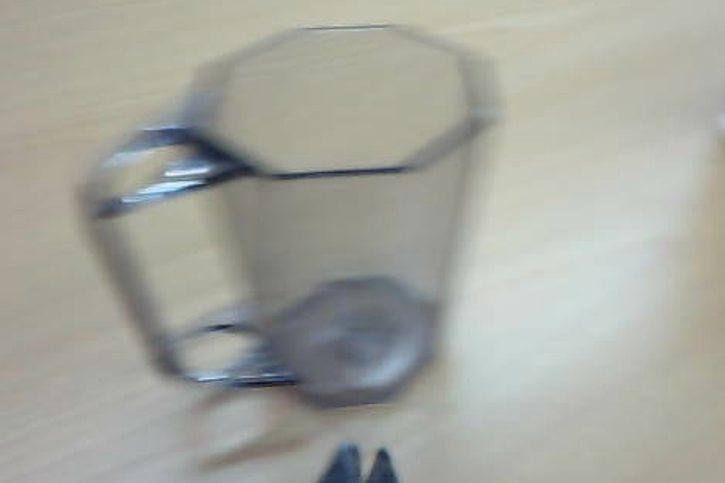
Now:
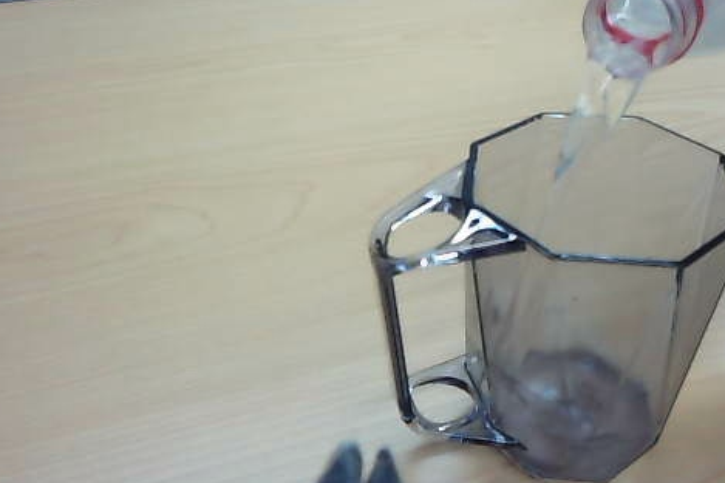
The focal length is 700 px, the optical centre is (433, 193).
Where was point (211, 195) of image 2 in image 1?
out of view
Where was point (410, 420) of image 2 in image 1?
[176, 373]
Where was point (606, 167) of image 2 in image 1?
[360, 83]
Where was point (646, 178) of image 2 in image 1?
[399, 90]
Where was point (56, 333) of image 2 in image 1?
out of view
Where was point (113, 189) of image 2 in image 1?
out of view
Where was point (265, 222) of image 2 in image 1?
[43, 185]
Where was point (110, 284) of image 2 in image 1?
out of view
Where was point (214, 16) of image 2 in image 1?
out of view
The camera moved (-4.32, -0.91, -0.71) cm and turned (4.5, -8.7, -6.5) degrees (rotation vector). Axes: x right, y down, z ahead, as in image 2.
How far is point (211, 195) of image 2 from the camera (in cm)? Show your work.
In image 1: out of view, so can't triangulate
Estimated depth ~ 37.5 cm
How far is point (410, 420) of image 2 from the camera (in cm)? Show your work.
In image 1: (176, 373)
Lens distortion: small
Corrected for the turn = (176, 373) rotated by (-4.5, 8.7, 6.5) degrees = (266, 399)
Parallax in x = 266 - 410 = -144 px
Pixels from centre = 266 - 433 = -167 px
Depth = (focal length * move right - pixels from centre * move ahead) / parallax = (700 * (-4.32) - (-167) * (-0.71)) / (-144) = (-3024 - 118.57) / (-144) = -3142.57 / (-144) = 21.8 cm
